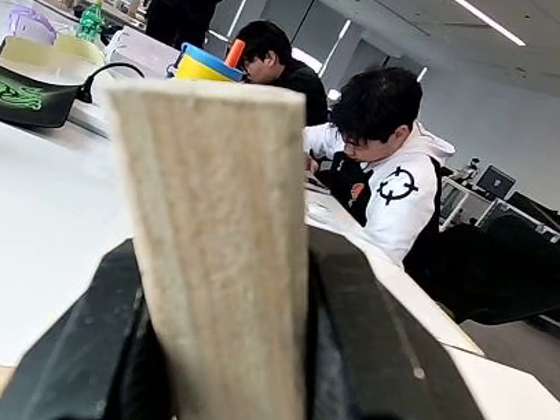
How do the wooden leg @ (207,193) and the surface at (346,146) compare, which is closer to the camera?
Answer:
The wooden leg @ (207,193).
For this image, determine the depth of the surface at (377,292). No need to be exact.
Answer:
Roughly 7cm.
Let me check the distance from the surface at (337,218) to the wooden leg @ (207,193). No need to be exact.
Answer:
Roughly 96cm.
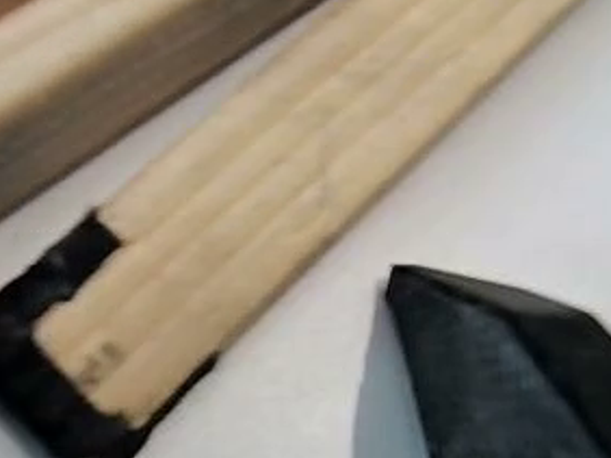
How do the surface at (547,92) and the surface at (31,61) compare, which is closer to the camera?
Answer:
The surface at (31,61).
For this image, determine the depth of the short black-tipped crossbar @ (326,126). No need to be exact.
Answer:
Roughly 10cm.
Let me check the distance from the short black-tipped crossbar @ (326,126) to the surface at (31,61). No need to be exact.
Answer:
Roughly 4cm.
